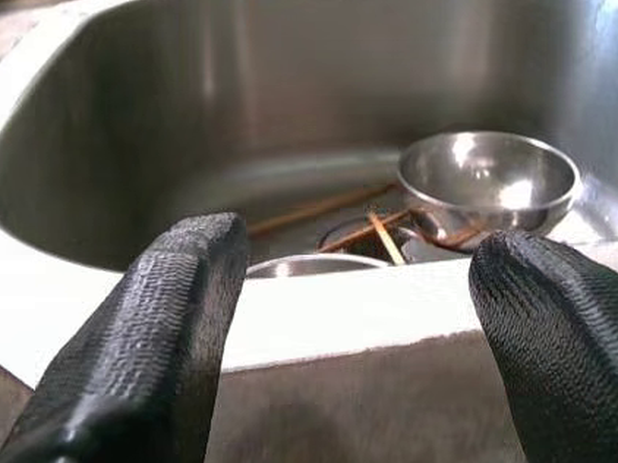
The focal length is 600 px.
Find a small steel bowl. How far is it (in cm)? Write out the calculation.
Pixel: (473, 183)
Edge pixels: (406, 204), (573, 163)
Span in pixels = √((573 - 406)² + (204 - 163)²) = 172 px
Physical span ≈ 14.6 cm
Distance = focal length × physical span / span in pixels = 600 × 14.6 / 172 = 50.9 cm
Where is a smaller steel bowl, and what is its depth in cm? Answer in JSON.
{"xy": [311, 264], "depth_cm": 44.5}
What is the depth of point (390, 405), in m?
0.105
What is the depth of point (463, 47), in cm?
57.4
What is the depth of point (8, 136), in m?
0.233
